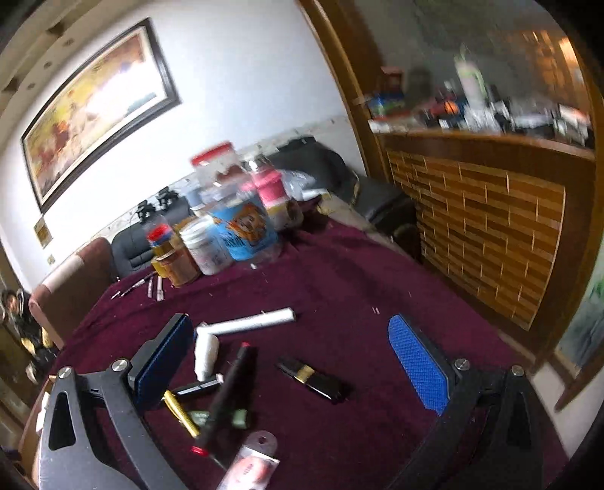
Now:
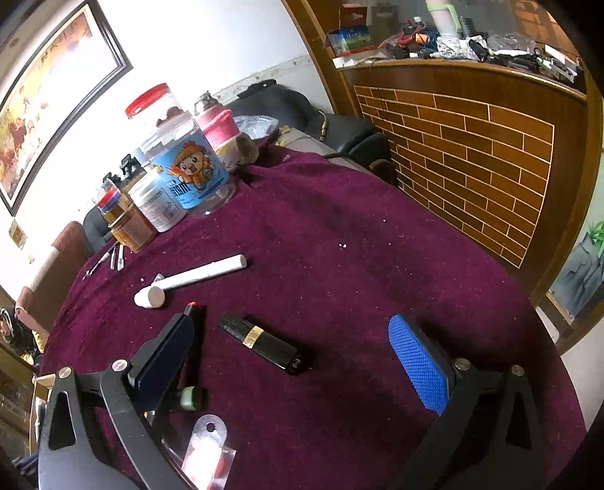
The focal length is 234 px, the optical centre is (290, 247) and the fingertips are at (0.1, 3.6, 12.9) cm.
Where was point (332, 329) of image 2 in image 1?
[366, 373]
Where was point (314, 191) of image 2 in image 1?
[354, 263]
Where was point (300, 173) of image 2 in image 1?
[343, 246]
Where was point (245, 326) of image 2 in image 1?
[297, 366]
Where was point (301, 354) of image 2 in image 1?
[341, 388]
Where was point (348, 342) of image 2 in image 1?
[377, 382]
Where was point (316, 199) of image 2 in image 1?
[356, 270]
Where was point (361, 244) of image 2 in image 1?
[391, 311]
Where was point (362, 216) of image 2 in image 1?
[393, 290]
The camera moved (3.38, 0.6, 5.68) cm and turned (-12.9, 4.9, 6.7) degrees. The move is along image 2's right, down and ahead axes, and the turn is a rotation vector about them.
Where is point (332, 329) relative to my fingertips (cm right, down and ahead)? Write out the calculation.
In image 1: (366, 373)
Lens distortion: too large to triangulate
Depth ≈ 15.1 cm
Right of the camera ≈ 2.9 cm
Down from the camera ≈ 5.6 cm
From the fingertips = (right, down, depth) - fingertips = (2.9, 5.6, 15.1) - (0.1, 3.6, 12.9) = (2.8, 2.0, 2.2) cm
Would the fingertips close on that exact spot? no
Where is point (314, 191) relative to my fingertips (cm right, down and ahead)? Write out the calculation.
In image 1: (354, 263)
Lens distortion: too large to triangulate
Depth ≈ 23.5 cm
Right of the camera ≈ 2.5 cm
Down from the camera ≈ -5.8 cm
From the fingertips = (right, down, depth) - fingertips = (2.5, -5.8, 23.5) - (0.1, 3.6, 12.9) = (2.4, -9.4, 10.6) cm
Would the fingertips close on that exact spot? no
